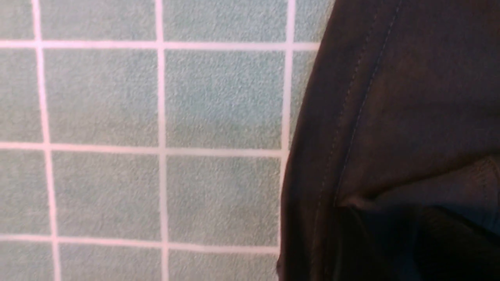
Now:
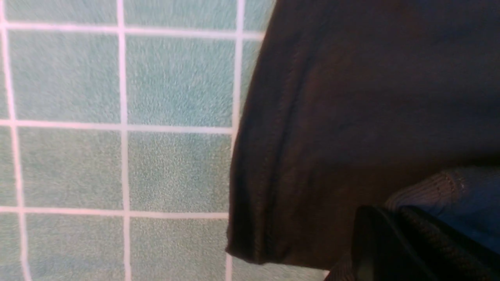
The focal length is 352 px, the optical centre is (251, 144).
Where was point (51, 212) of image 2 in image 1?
[85, 242]
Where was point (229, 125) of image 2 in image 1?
[278, 146]
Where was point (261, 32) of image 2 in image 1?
[316, 41]
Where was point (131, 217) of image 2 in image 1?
[170, 250]
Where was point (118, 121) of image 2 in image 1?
[156, 145]
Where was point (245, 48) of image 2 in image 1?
[296, 59]
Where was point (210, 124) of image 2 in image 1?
[256, 146]
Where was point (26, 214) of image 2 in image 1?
[60, 244]
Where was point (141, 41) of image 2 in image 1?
[182, 56]
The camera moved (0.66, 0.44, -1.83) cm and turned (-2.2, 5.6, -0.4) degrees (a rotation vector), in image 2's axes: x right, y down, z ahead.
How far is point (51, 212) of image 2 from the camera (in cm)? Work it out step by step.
In image 1: (85, 242)
Lens distortion: small
Without the rotation = (85, 242) rotated by (2.2, -5.6, 0.4) degrees = (42, 231)
Disparity in y = 231 - 212 = 19 px
Pixels from centre = 231 - 144 = 87 px
Depth = (focal length * move down - pixels from centre * move ahead) / disparity = (352 * 0.44 - 87 * (-1.83)) / 19 = (154.88 - (-159.21)) / 19 = 314.09 / 19 = 16.5 cm
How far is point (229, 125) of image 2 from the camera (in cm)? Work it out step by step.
In image 1: (278, 146)
Lens distortion: small
Without the rotation = (278, 146) rotated by (2.2, -5.6, 0.4) degrees = (244, 133)
Disparity in x = 244 - 229 = 15 px
Pixels from centre = 244 - 251 = -7 px
Depth = (focal length * move right - pixels from centre * move ahead) / disparity = (352 * 0.66 - (-7) * (-1.83)) / 15 = (232.32 - 12.81) / 15 = 219.51 / 15 = 14.6 cm
